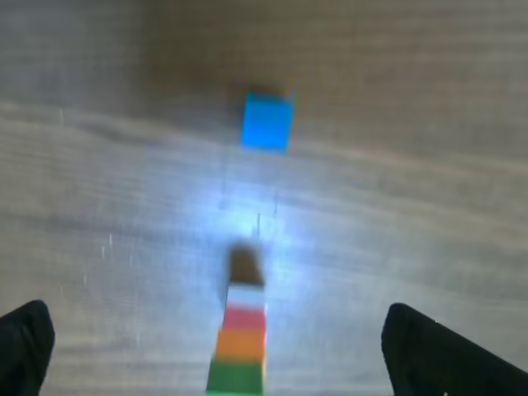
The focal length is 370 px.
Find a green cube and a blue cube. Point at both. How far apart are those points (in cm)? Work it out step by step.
Green cube: pixel (237, 379), depth ~ 18.1 cm
Blue cube: pixel (266, 122), depth ~ 20.8 cm
Offset in the image plane ~ 13.3 cm
Depth offset = 20.8 - 18.1 = 2.7 cm
Straight-line distance = sqrt(offset in the image plane**2 + depth offset**2) = sqrt(13.3**2 + 2.7**2) = 13.6 cm
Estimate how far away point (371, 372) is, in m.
0.266
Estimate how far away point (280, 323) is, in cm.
26.2
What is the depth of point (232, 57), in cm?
22.3
